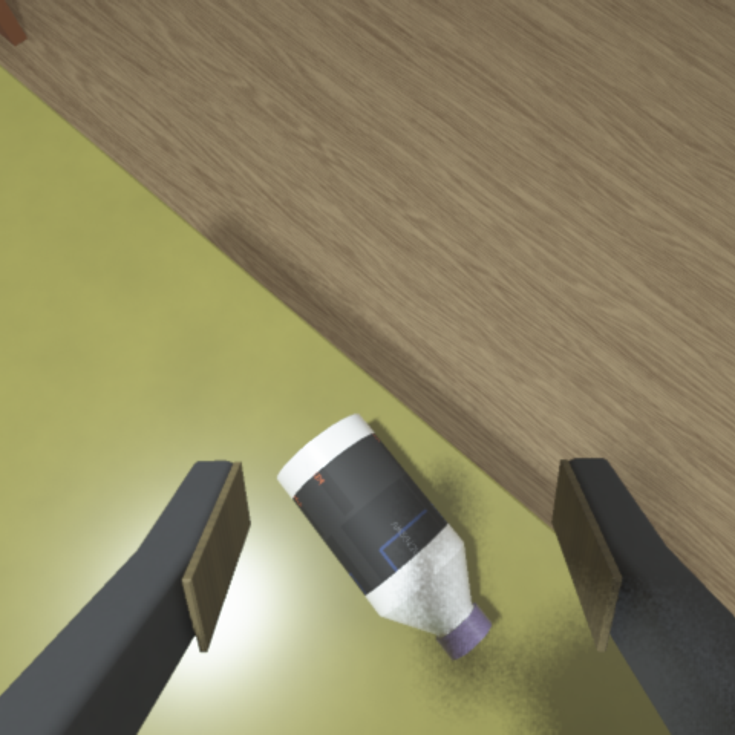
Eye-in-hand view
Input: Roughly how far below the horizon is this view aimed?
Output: 71°
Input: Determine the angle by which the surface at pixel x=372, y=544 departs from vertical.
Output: 67°
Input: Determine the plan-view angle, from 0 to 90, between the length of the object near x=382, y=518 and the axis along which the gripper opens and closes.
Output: 51°
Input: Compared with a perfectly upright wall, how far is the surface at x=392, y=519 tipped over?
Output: 82°
